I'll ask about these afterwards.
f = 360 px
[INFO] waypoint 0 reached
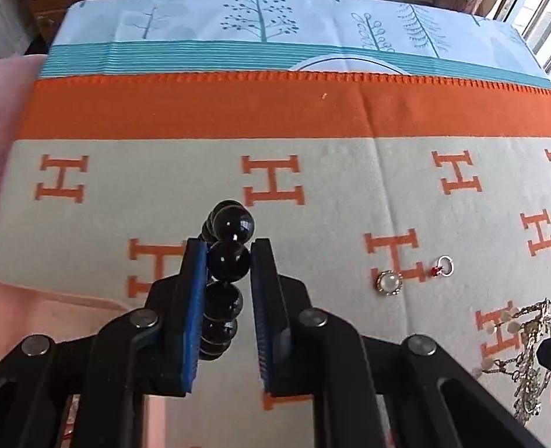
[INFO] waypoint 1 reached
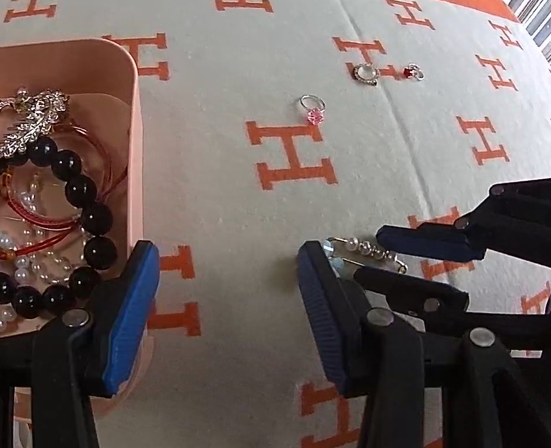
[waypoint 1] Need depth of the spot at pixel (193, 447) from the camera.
14.9 centimetres
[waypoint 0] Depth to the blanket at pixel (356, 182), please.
28.7 centimetres
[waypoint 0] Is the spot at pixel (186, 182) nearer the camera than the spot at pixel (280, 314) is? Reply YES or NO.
NO
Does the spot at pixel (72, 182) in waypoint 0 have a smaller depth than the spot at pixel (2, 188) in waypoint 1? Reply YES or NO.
NO
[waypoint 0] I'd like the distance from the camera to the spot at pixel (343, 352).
7.3 centimetres
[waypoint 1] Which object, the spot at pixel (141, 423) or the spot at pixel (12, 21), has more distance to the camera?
The spot at pixel (12, 21)
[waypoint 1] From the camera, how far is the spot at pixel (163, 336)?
16.3 centimetres
